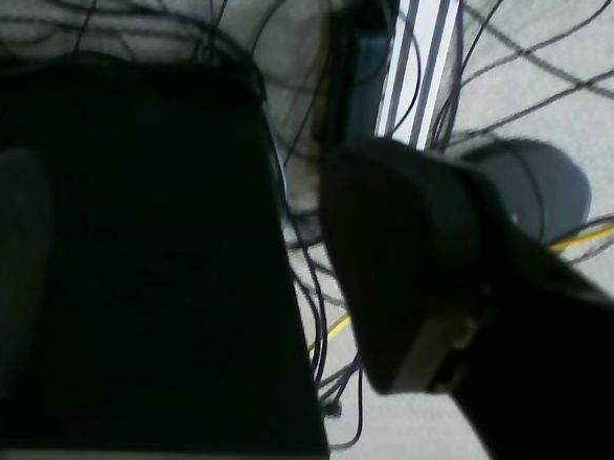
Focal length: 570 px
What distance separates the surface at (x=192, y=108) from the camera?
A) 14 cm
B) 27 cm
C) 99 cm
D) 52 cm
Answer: D) 52 cm
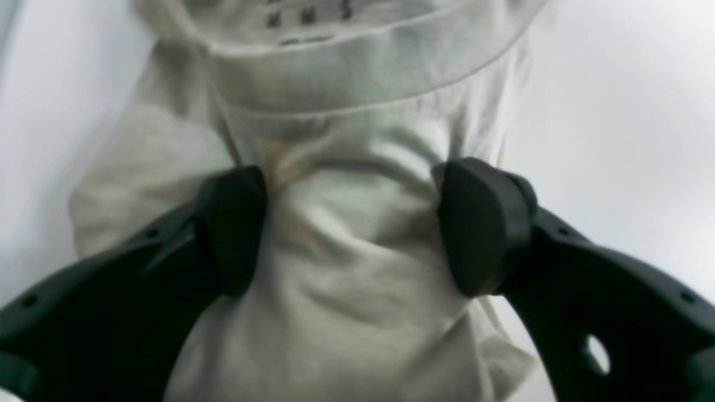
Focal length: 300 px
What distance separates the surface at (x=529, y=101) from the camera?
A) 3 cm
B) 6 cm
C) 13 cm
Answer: C) 13 cm
